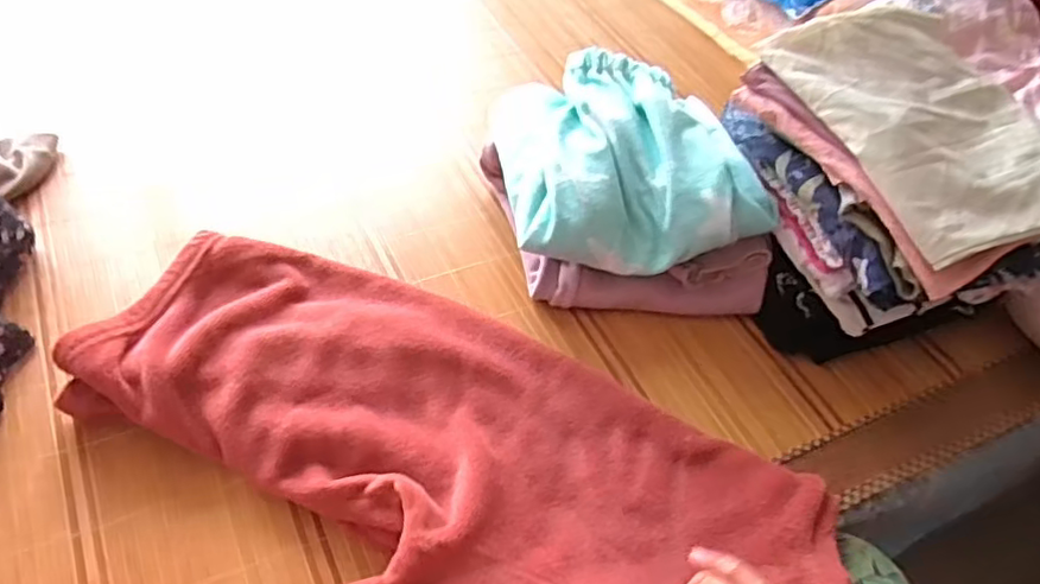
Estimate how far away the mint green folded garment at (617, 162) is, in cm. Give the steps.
Edge pixels: (506, 194), (770, 196)
Real size ≈ 26.0 cm
Apparent size = √((770 − 506)² + (196 − 194)²) = 264 px
Focal length ≈ 710 px
Depth = focal length × real size / apparent size = 710 × 26.0 / 264 = 69.9 cm
